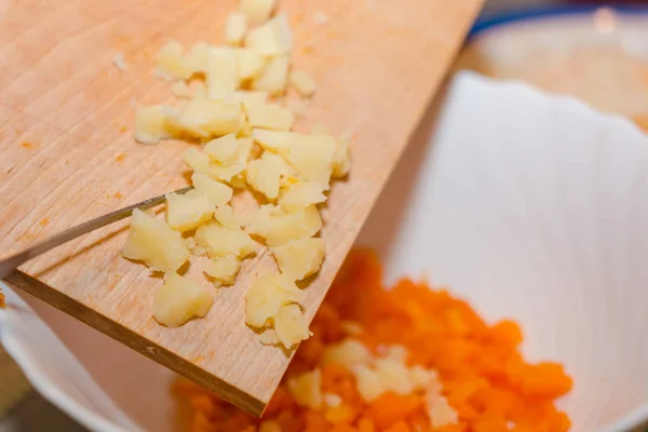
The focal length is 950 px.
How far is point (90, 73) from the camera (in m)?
0.25
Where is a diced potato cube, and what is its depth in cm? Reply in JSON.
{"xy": [284, 224], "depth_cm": 23.0}
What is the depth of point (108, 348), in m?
0.27
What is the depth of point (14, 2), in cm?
25.3
